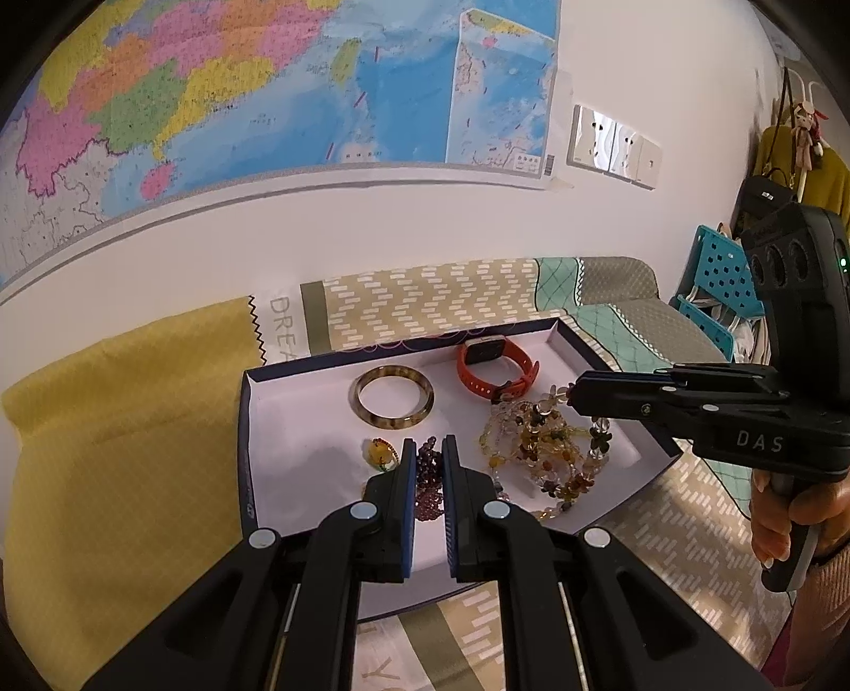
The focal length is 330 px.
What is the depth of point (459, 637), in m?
0.13
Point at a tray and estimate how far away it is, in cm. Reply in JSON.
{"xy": [302, 466], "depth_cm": 20.0}
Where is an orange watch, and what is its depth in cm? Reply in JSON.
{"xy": [485, 348], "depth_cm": 28.5}
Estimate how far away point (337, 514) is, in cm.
7.7
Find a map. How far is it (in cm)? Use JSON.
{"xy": [234, 118], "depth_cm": 17.4}
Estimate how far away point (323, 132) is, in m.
0.22
